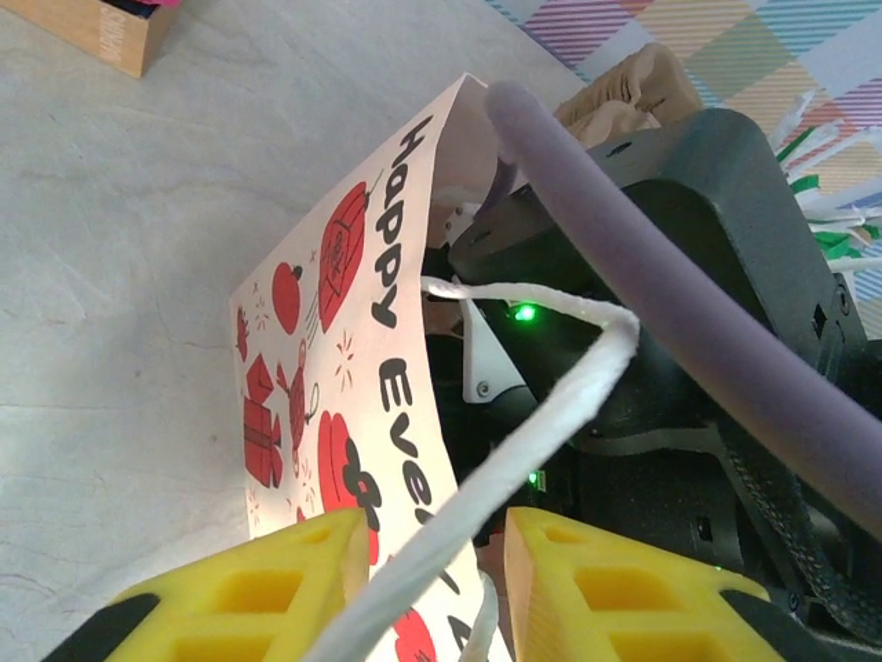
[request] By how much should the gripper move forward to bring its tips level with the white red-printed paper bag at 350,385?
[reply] Approximately 8.1 centimetres.
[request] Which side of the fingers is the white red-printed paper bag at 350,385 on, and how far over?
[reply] Left 2.7 centimetres.
